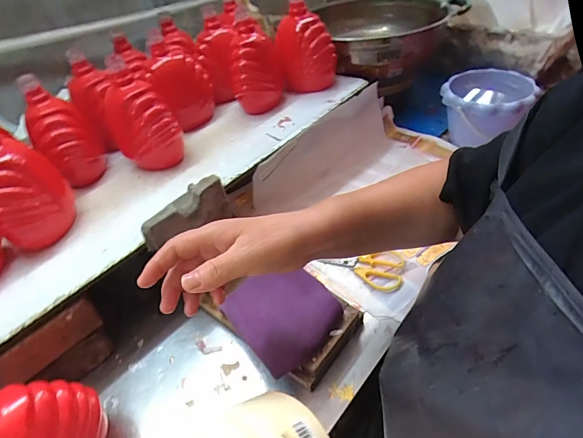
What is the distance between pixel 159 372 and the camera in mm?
471

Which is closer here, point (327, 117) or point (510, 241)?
point (510, 241)

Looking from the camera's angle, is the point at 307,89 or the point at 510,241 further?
the point at 307,89

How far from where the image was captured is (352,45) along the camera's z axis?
29.11 inches

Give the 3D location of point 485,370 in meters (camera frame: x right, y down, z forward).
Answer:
(0.122, 0.095, 0.228)

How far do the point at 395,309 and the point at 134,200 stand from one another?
410 millimetres

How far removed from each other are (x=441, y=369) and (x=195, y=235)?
0.716 ft

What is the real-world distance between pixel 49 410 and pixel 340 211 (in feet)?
1.134

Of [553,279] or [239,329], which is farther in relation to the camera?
[239,329]

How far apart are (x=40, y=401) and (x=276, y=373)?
0.767ft

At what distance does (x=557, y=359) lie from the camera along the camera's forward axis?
0.193 meters

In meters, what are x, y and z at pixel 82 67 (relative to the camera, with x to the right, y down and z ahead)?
(-0.352, -0.255, 0.609)

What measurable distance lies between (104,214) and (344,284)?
1.205 ft

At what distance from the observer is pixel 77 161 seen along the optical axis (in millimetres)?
573

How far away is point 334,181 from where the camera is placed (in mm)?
727

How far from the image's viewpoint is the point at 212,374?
0.458 meters

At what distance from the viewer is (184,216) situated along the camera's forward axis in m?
0.471

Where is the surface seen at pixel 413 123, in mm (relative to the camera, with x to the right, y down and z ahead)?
(276, -215, 819)

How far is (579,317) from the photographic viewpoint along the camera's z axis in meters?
0.191

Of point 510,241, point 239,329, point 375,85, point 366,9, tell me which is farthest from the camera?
point 366,9

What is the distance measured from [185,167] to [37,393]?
365 millimetres

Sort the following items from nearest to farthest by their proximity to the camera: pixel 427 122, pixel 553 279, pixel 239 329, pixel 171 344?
pixel 553 279
pixel 239 329
pixel 171 344
pixel 427 122

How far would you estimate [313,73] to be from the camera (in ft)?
2.368
